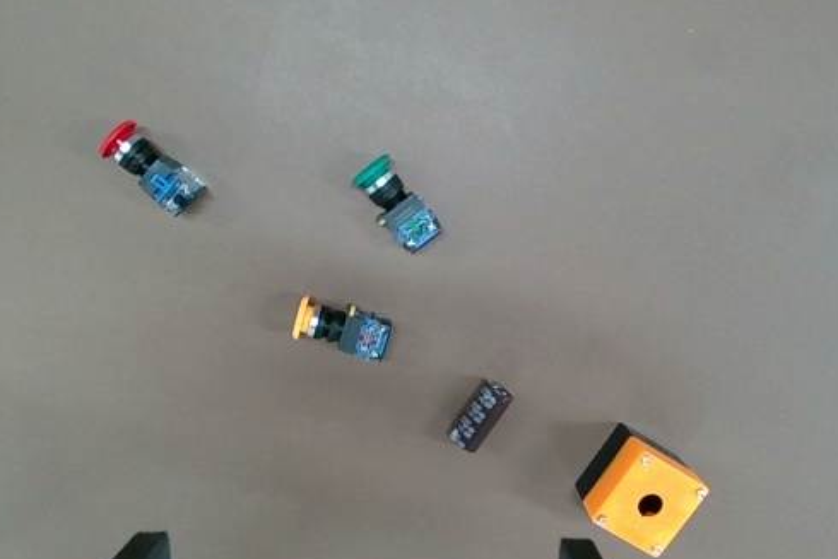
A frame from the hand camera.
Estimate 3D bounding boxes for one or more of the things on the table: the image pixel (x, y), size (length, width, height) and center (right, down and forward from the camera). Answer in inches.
black rectangular block: [489, 400]; [2.5, 1.2, 1.1]; [2.1, 4.7, 23.2] in

